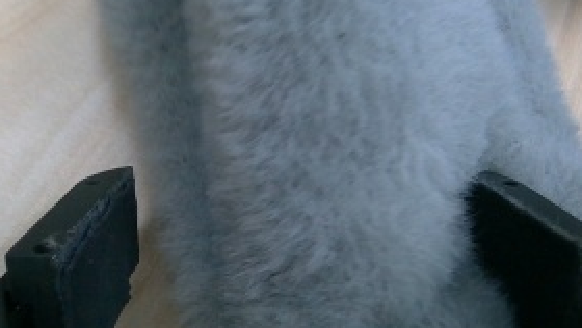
Give me the range from the camera to point (88, 150). [cm] Return JSON. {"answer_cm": 11.6}
Camera distance of point (109, 260) in cm? Return JSON. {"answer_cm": 7.6}
Point (493, 320) is further than point (32, 285) by how much in cm? Return JSON. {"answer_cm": 2.6}
How distant is point (73, 1) from point (88, 150) in cm? Return JSON. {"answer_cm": 4.9}
Give me the depth of point (73, 1). [cm] Return JSON. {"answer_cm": 13.1}
Does point (188, 248) lie beyond 20 cm of the camera? Return JSON. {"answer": false}
Depth of point (13, 61) from the viewer in cm? Return JSON. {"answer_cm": 11.8}
